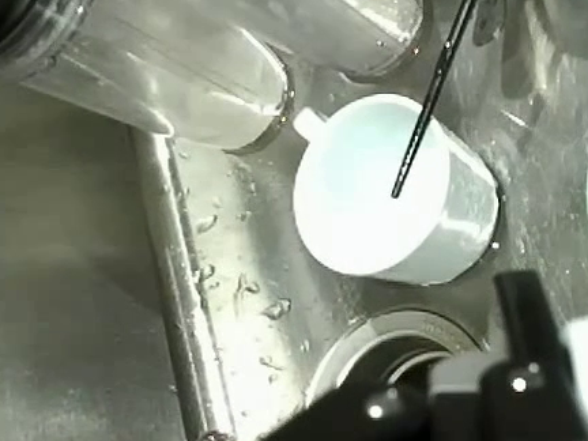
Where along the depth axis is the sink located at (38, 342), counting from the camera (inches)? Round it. About 20 inches
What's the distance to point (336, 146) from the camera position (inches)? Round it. About 19 inches
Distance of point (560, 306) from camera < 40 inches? Yes
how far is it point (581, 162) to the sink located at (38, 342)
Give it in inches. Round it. About 11 inches
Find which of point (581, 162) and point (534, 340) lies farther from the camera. Point (581, 162)
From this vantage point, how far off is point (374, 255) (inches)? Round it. About 18 inches
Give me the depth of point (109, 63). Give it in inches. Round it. About 20 inches
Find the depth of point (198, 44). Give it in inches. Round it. About 20 inches
